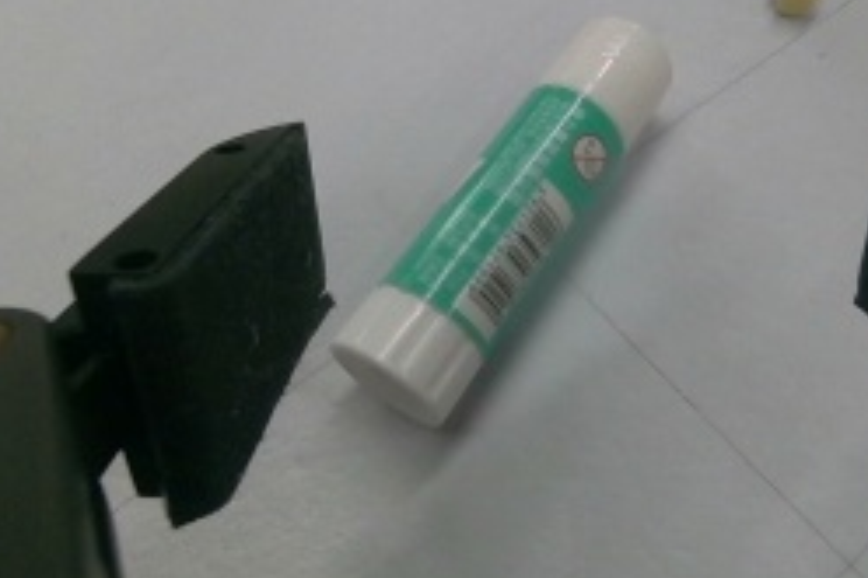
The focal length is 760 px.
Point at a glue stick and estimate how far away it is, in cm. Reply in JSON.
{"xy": [414, 341], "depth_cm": 13.4}
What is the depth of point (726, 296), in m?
0.16
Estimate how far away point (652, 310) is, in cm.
16.0
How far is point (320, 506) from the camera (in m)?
0.14
